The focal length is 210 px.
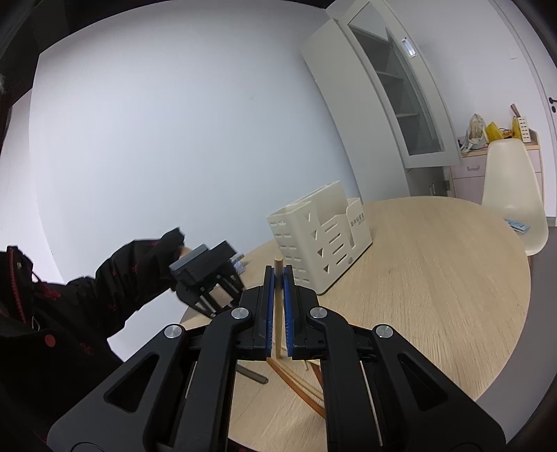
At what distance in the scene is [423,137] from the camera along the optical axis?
2.890 ft

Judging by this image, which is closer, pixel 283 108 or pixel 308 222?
pixel 308 222

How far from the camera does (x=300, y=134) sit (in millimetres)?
1271

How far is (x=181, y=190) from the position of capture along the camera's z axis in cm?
95.5

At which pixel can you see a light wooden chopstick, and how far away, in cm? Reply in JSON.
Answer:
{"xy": [277, 268], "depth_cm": 12.3}

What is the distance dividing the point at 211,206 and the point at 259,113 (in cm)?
61.9

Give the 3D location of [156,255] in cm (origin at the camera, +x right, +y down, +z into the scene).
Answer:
(-22.0, 6.2, 33.8)

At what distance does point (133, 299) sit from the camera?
1.111 feet

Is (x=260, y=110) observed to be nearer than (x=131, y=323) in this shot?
No

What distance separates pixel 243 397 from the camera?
20.6 centimetres

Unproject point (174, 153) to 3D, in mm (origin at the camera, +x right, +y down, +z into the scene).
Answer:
(-517, -342, 936)

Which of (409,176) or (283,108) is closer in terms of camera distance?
(409,176)

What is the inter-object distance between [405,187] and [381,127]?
0.39 meters

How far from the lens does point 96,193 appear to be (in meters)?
0.75

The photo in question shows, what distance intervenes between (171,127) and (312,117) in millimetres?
911

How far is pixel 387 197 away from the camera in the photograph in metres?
1.25

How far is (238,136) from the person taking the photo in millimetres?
1088

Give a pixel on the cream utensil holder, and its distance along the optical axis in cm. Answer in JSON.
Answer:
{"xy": [320, 240], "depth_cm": 39.3}

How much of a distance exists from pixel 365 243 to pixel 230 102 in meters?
1.05

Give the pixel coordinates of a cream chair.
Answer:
[512,195]

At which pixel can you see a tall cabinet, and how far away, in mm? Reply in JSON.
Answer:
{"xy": [393, 90], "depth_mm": 899}
